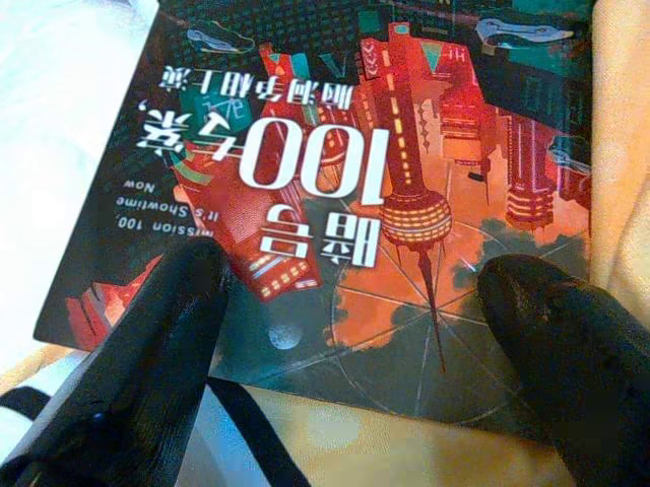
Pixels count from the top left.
What depth would a depth sensor at the camera report for the surface at (x=420, y=60)? No need to be exact.
=> Around 0.12 m.
What depth would a depth sensor at the camera report for the surface at (x=366, y=337)? No need to be exact.
=> Around 0.10 m.
What depth would a depth sensor at the camera report for the surface at (x=335, y=72)? No need to be exact.
=> Around 0.12 m.
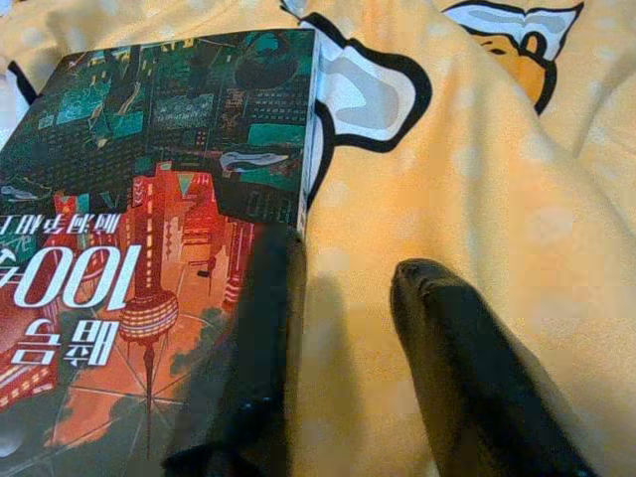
What depth would a depth sensor at the camera report for the surface at (x=571, y=391)? No need to be exact.
=> Around 0.09 m.
What depth would a depth sensor at the camera report for the surface at (x=488, y=97)? No need to be exact.
=> Around 0.14 m.
What depth would a depth sensor at the camera report for the surface at (x=620, y=61)? No need to be exact.
=> Around 0.21 m.
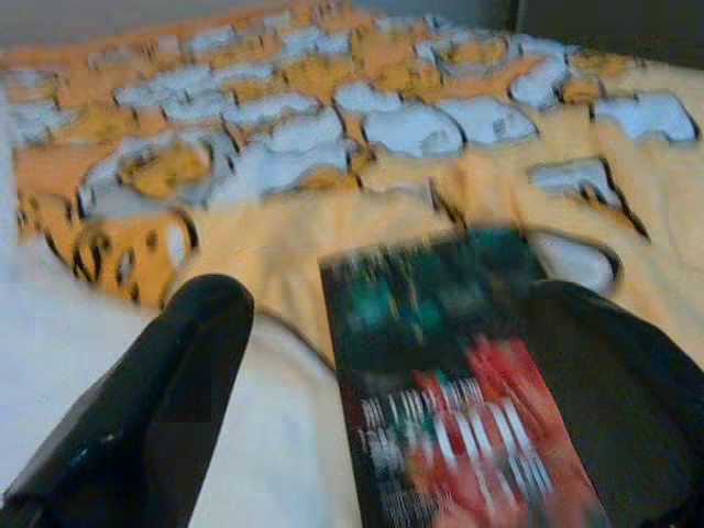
What depth would a depth sensor at the camera report for the surface at (x=349, y=242)? No need to be exact.
=> Around 0.32 m.
What depth would a depth sensor at the camera report for the surface at (x=601, y=105)? No need to be exact.
=> Around 0.50 m.
What depth would a depth sensor at the camera report for the surface at (x=512, y=338)? No need to be exact.
=> Around 0.25 m.
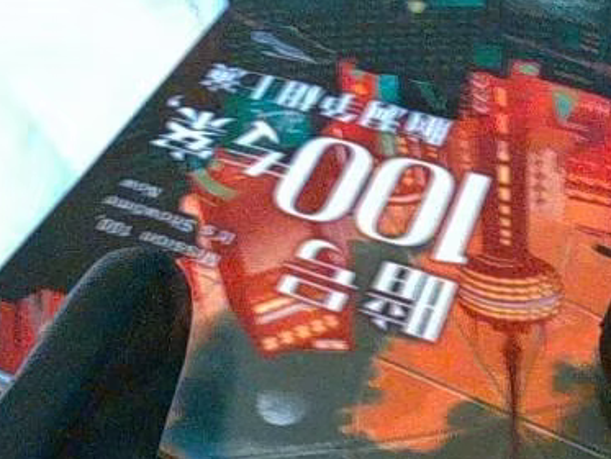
What depth would a depth sensor at the camera report for the surface at (x=357, y=241)? No need to be exact.
=> Around 0.13 m.
What depth would a depth sensor at the camera report for the surface at (x=444, y=451)? No need to be exact.
=> Around 0.10 m.
What depth would a depth sensor at the camera report for the surface at (x=338, y=169)? No need to be exact.
=> Around 0.14 m.
